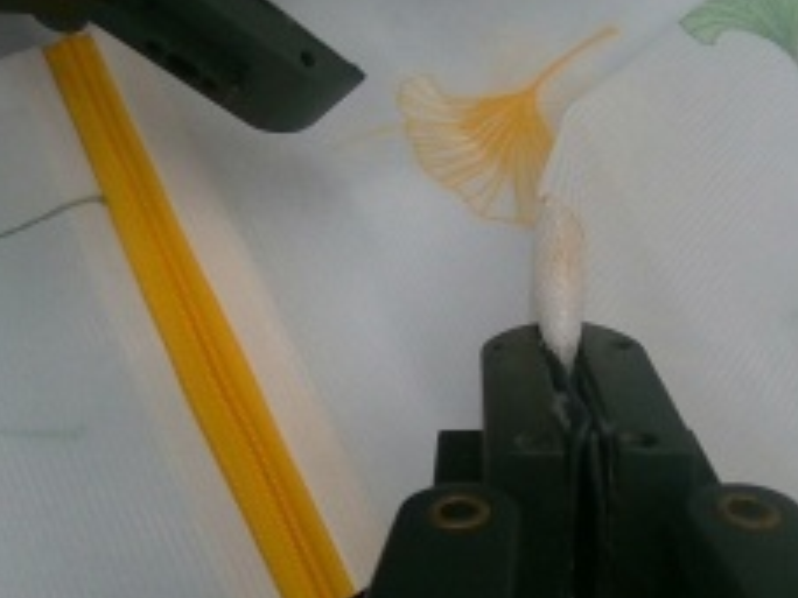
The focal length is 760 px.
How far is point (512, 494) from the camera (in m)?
0.079
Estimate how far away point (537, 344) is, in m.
0.114
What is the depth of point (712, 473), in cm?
8.3
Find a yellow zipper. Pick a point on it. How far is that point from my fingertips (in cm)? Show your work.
Where the fingertips would meet: pixel (552, 389), depth ≈ 11.2 cm
Yellow zipper: pixel (218, 379), depth ≈ 14.4 cm
Ahead = object depth − fingertip depth = 14.4 − 11.2 = 3.2 cm
Right of the fingertips ≈ -6.1 cm
Down from the fingertips ≈ 0.0 cm
Total distance = √(ahead² + right² + down²) = √(3.2² + (-6.1)² + 0.0²) = 6.9 cm
